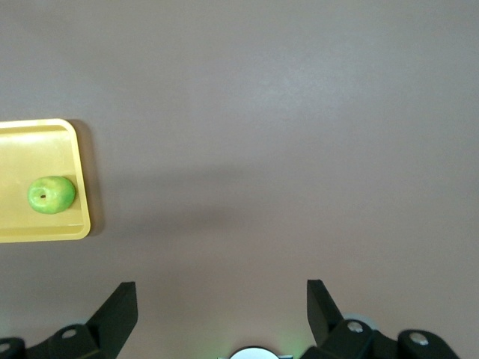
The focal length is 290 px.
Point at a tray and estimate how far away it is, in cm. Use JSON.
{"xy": [39, 149], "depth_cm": 62.7}
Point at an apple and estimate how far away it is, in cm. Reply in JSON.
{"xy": [52, 194], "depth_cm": 58.1}
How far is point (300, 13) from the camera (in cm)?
56.0
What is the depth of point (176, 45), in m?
0.581
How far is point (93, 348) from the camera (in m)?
0.093
